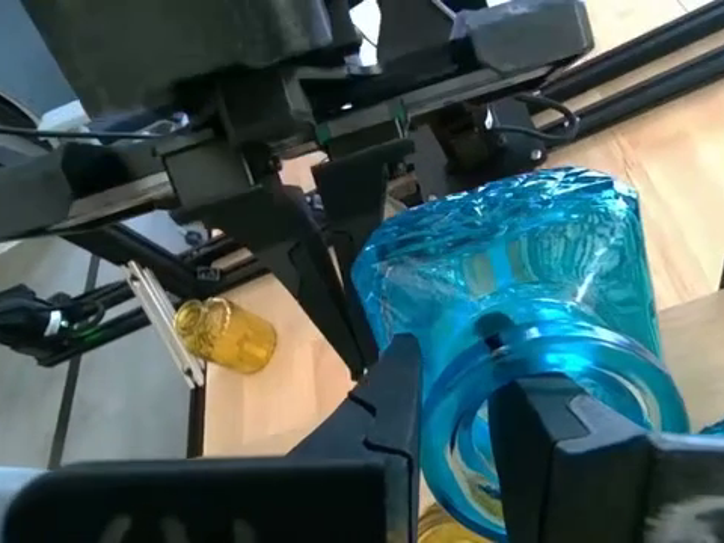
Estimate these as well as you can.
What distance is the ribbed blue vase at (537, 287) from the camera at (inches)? 4.1
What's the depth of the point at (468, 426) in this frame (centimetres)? 9.2
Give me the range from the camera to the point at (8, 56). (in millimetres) 1613
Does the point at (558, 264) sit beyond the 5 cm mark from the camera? yes
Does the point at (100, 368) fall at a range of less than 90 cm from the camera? no
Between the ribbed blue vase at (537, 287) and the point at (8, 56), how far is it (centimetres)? 200.8
